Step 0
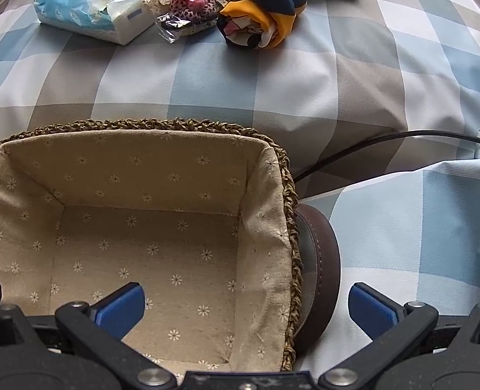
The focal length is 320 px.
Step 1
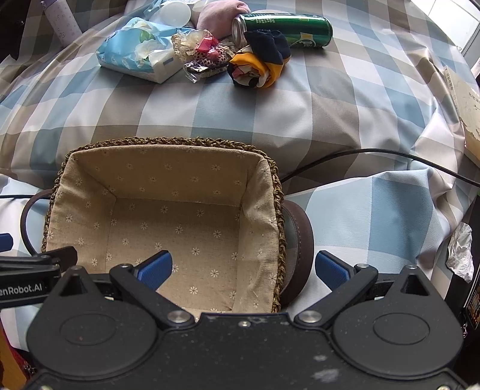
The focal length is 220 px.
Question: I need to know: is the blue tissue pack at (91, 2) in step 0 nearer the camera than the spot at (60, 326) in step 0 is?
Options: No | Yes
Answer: No

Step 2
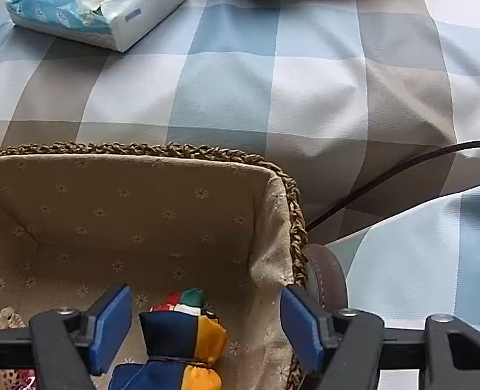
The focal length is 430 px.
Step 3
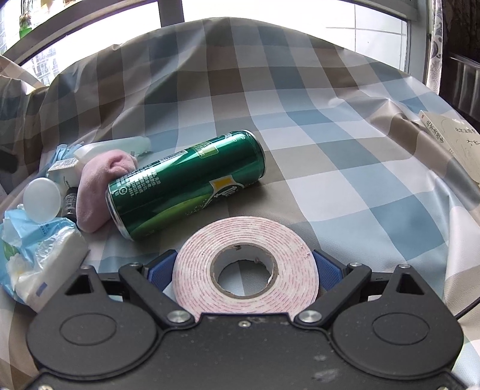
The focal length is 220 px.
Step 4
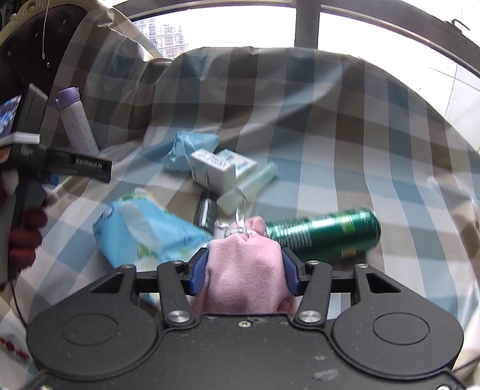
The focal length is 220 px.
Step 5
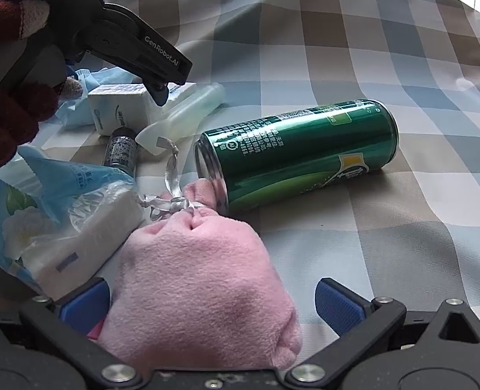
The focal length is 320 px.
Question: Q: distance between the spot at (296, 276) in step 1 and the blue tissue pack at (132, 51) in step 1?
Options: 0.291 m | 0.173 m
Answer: 0.291 m

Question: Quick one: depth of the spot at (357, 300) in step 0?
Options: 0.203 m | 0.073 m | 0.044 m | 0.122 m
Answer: 0.122 m

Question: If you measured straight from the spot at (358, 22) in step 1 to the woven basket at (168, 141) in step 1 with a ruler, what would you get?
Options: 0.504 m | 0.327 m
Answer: 0.504 m

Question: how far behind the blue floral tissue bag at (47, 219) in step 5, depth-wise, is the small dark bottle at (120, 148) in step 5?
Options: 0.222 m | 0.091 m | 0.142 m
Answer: 0.091 m

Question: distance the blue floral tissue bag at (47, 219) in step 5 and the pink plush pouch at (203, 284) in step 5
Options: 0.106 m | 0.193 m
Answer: 0.106 m

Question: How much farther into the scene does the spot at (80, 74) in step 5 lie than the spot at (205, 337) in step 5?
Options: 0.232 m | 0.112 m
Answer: 0.232 m

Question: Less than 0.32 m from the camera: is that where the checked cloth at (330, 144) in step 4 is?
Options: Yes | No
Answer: No

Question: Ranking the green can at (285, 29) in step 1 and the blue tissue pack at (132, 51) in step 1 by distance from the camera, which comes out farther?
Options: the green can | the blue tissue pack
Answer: the green can

